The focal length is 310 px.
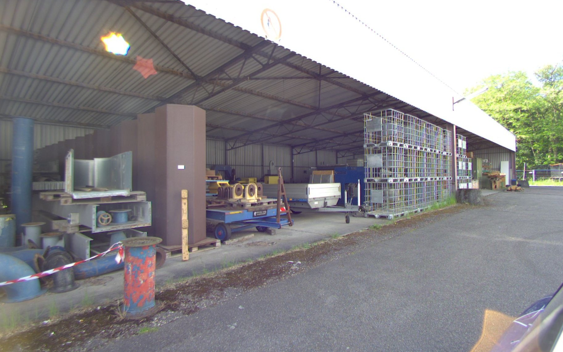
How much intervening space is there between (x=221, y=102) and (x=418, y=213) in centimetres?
973

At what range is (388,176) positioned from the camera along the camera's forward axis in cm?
1101

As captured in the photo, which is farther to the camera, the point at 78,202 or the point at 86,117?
the point at 86,117

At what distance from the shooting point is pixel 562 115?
46.3 meters

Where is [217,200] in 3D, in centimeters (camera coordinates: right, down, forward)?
(-156, 57, 743)

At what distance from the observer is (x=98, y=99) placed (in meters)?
12.8

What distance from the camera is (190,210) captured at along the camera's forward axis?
18.5 ft

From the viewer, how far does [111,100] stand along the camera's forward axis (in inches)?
510

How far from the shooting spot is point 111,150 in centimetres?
777

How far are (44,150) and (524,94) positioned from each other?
54868mm

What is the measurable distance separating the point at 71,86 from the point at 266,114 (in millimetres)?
9222

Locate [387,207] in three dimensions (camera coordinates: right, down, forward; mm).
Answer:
(3964, 1131, 11514)

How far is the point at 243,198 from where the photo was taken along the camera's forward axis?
7.07 metres

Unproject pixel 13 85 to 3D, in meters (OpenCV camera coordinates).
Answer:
(-9.48, -3.09, 10.63)

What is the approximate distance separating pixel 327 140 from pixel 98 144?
21.2 meters

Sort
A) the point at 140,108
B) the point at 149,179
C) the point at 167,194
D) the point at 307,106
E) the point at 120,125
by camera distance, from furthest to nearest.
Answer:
the point at 307,106, the point at 140,108, the point at 120,125, the point at 149,179, the point at 167,194

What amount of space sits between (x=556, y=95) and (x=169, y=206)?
58.0 meters

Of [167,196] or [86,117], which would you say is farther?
[86,117]

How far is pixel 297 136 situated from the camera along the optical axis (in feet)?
79.0

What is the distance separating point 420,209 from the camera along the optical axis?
1144cm

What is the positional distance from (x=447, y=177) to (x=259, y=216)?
11988 millimetres

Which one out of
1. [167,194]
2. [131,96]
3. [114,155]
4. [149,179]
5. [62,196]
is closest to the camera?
[62,196]

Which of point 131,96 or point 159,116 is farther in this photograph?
point 131,96
